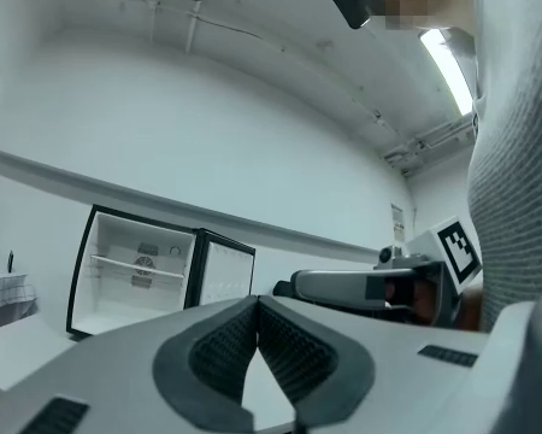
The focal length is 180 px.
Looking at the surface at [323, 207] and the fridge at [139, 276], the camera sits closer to the fridge at [139, 276].
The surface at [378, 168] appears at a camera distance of 250cm.
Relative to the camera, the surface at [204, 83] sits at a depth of 137cm.
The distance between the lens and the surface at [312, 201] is 167cm.
